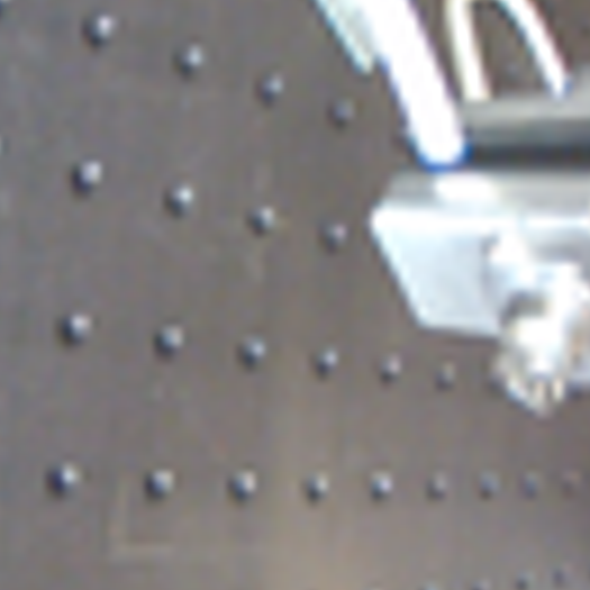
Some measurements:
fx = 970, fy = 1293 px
Q: How far is the spot at (331, 413) beyond the spot at (49, 304) as seen from the camera? No need to be exact. Tell me briefly.
A: 5 centimetres.
Q: Check whether the distance from the camera to the spot at (295, 394) exceeds 10 centimetres.
A: Yes
Q: Of the spot at (59, 104) and the spot at (367, 158), which is a longer way from the camera? Tell me briefly.
A: I think the spot at (367, 158).
Q: I want to know how far the spot at (331, 376) is from the spot at (367, 158). No need to be exact. Tell me briefly.
A: Somewhere around 5 centimetres.
